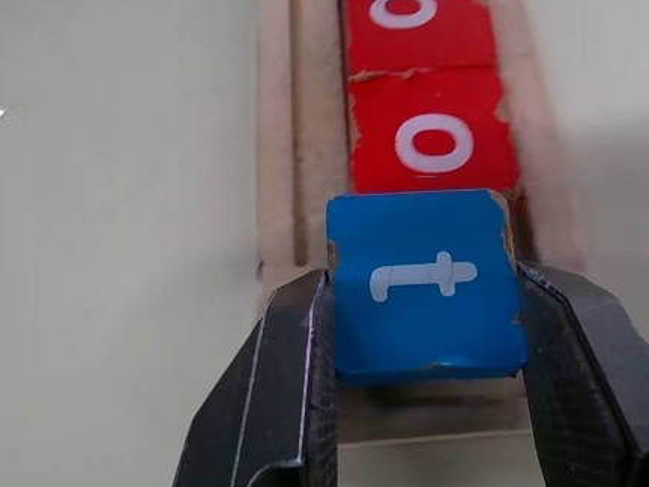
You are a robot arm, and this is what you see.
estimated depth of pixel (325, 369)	8 cm.
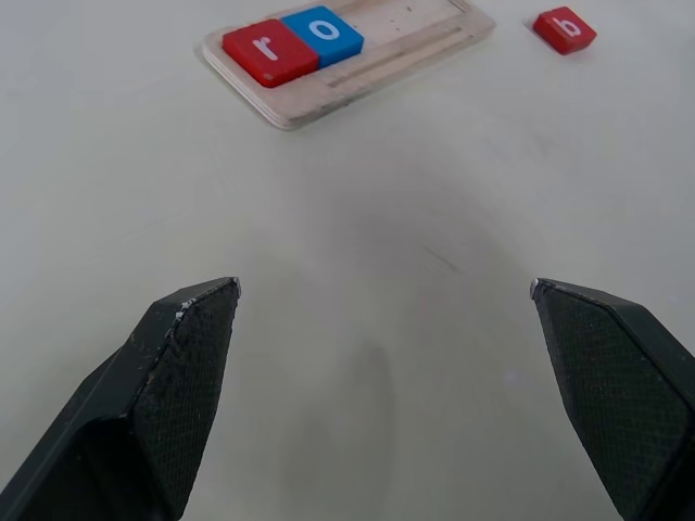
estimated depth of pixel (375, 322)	14 cm.
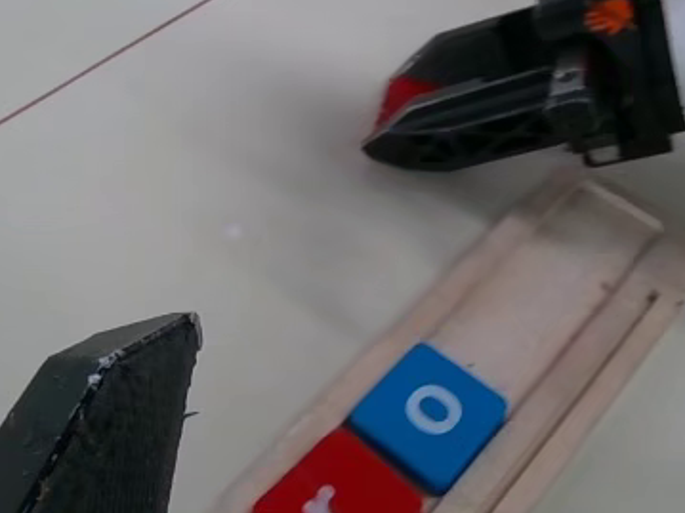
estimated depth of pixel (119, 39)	30 cm.
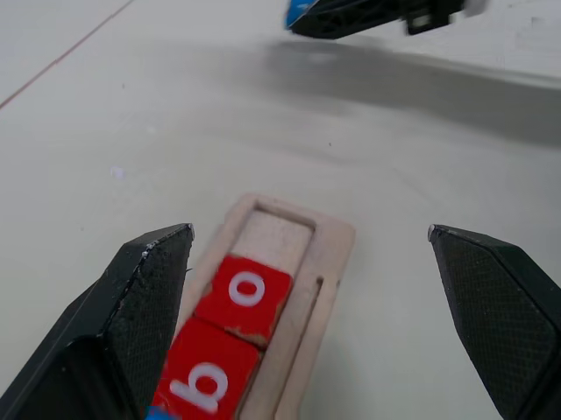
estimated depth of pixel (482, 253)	8 cm.
